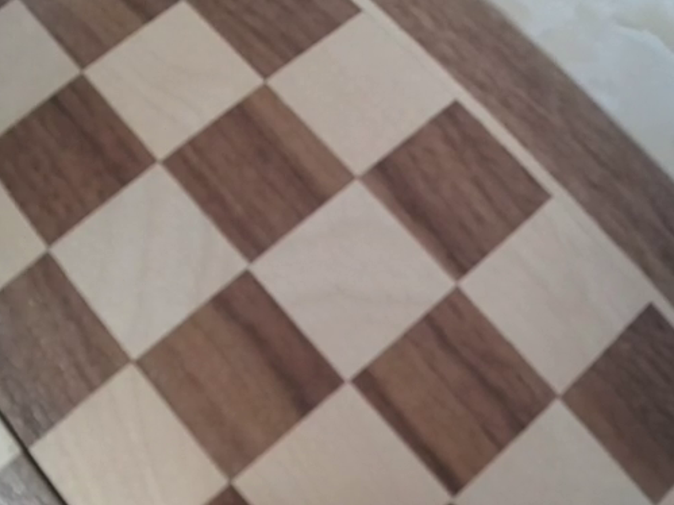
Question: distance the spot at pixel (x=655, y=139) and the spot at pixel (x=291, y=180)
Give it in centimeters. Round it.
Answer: around 10 cm

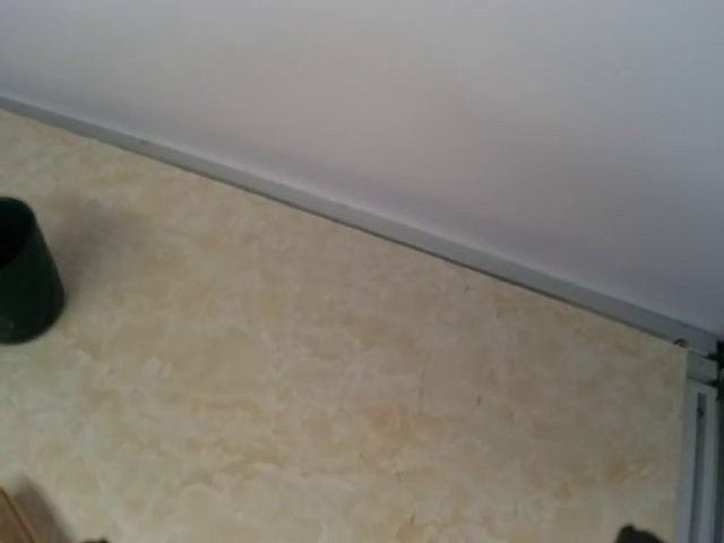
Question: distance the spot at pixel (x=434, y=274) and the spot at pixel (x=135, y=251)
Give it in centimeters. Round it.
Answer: around 26 cm

